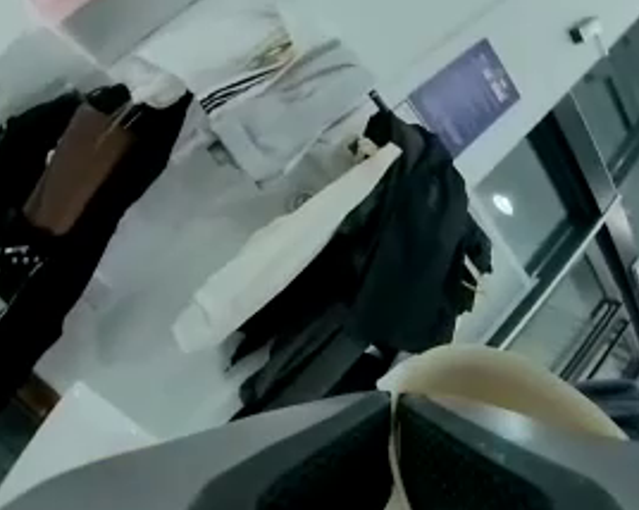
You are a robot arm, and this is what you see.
I need to know: is the spot at pixel (616, 191) nearer the camera than the spot at pixel (199, 296) is? No
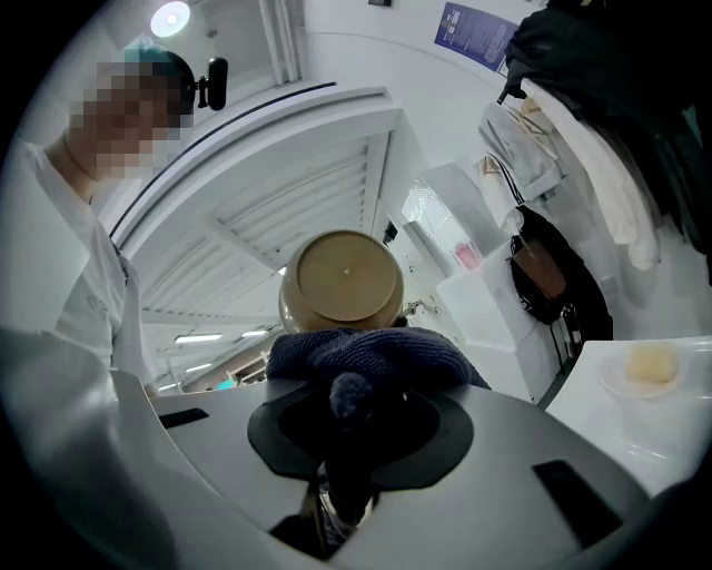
I need to know: is the spot at pixel (476, 351) nearer the camera than the spot at pixel (256, 374) is? Yes
